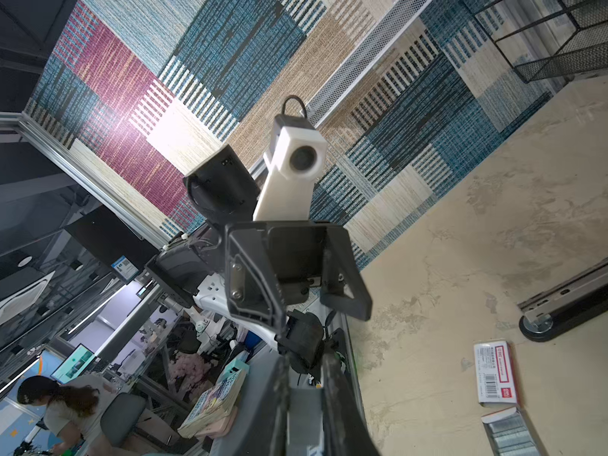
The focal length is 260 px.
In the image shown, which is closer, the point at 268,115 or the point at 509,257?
the point at 509,257

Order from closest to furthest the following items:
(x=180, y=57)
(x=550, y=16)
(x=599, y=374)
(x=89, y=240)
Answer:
(x=599, y=374) → (x=550, y=16) → (x=180, y=57) → (x=89, y=240)

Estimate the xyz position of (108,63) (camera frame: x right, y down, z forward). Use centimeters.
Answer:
(-48.9, -38.6, 64.0)

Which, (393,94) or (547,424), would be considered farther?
(393,94)

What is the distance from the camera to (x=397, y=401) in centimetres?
39.1

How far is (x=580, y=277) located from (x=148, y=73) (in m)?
0.890

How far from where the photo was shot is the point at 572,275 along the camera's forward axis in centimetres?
31.9

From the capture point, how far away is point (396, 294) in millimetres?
550

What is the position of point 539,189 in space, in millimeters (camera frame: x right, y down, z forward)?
(408, -63, 440)

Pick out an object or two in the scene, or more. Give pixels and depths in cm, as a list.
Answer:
- staples (510, 434): 26.3 cm

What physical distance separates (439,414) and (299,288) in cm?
27.3

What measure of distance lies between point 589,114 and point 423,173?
0.316 meters

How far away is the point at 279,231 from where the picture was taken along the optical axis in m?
0.210

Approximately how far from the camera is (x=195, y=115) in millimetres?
675

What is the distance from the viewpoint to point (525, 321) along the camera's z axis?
0.317 meters

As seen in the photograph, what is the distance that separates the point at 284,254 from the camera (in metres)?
0.220

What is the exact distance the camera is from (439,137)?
2.220 ft

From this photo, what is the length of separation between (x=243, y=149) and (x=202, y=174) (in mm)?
477
